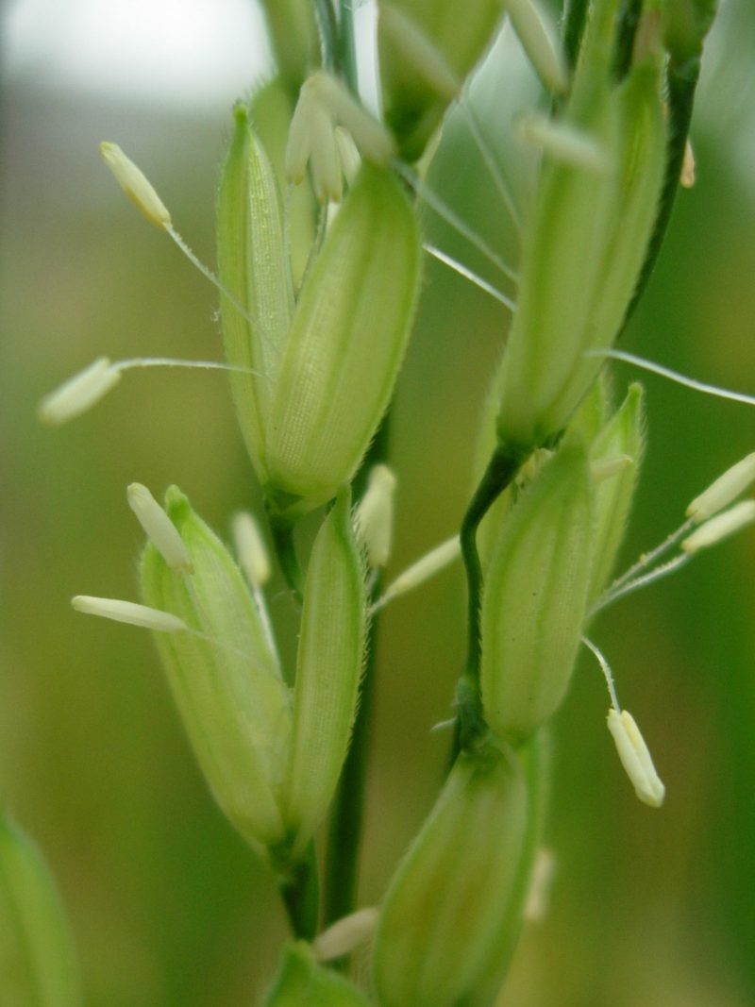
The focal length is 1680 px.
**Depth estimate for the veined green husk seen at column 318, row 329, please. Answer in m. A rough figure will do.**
Approximately 0.03 m.

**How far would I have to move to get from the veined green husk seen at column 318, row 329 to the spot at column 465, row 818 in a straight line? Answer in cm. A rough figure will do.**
Approximately 1 cm.

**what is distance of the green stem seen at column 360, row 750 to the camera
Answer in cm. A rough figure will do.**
Approximately 4 cm.

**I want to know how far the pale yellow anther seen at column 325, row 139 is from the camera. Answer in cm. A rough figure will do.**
Approximately 3 cm.

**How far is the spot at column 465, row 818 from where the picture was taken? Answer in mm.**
Approximately 32 mm.

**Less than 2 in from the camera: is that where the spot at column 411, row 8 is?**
Yes.

